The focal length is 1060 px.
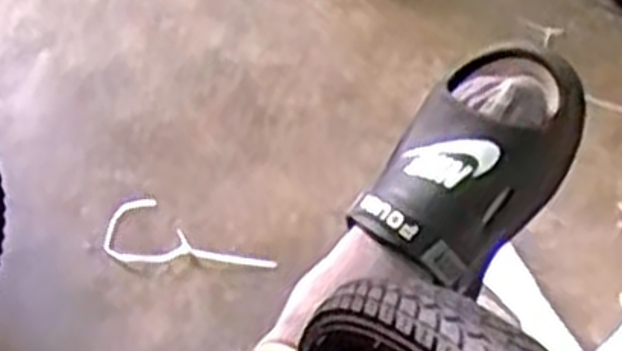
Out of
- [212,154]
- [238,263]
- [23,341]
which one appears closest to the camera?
[23,341]

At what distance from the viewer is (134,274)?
1.125 meters

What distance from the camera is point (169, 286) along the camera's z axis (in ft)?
3.667

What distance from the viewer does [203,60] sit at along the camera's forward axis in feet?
4.759

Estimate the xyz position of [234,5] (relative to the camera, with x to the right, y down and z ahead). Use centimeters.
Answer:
(-11.3, -25.1, 157.3)

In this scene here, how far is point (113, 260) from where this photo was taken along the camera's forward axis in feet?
3.760

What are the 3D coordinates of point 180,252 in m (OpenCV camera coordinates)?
(-0.143, 0.085, 1.149)

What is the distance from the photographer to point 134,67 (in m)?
1.448

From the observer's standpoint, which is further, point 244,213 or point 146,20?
point 146,20

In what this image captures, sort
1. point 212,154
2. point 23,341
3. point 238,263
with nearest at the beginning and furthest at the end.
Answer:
point 23,341
point 238,263
point 212,154

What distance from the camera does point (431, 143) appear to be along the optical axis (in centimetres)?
76.6

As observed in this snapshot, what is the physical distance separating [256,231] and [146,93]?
271 mm

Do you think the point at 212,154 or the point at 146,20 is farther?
the point at 146,20

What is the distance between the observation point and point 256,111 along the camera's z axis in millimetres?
1390

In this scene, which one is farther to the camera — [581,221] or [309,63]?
[309,63]

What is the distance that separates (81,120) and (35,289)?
12.00 inches

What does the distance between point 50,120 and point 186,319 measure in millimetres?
368

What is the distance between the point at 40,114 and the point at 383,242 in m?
0.727

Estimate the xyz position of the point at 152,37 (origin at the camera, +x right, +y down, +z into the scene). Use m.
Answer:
(-0.221, -0.193, 1.472)

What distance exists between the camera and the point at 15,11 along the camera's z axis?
4.851 feet

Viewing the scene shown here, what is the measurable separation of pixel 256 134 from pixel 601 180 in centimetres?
42.2

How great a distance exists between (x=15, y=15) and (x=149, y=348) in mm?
633

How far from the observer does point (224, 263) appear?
1152 mm
